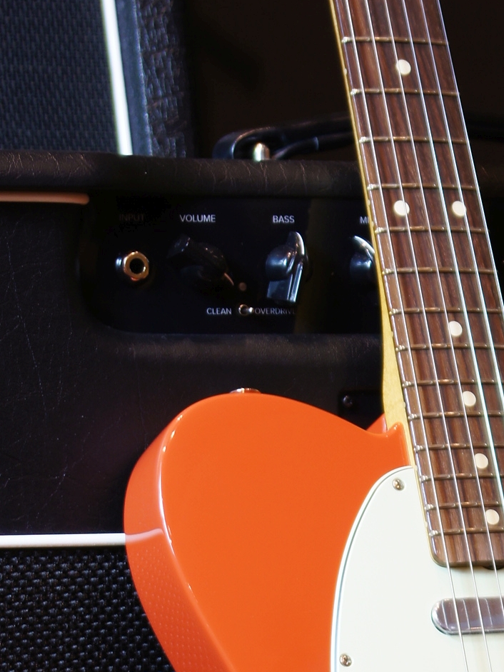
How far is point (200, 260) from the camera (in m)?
1.67
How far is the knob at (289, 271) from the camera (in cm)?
169.6
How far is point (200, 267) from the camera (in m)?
1.67
